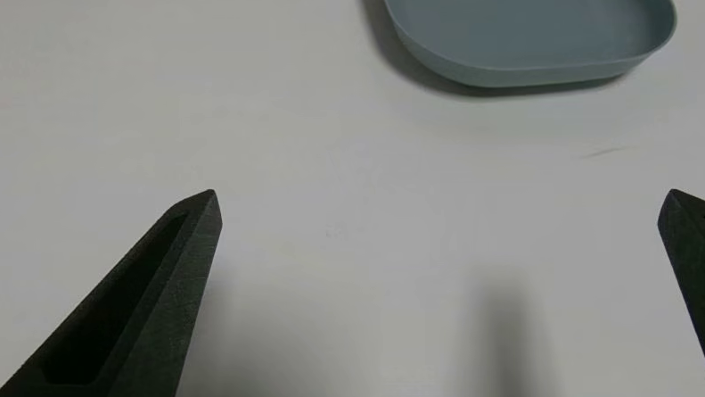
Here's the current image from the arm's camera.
closer to camera (the spot at pixel (427, 175) vs the spot at pixel (475, 379)): spot at pixel (475, 379)
line length the spot at pixel (427, 175) to the spot at pixel (475, 379) (cm): 8
straight-line distance the spot at pixel (184, 269) to the spot at pixel (317, 196) (cm): 12
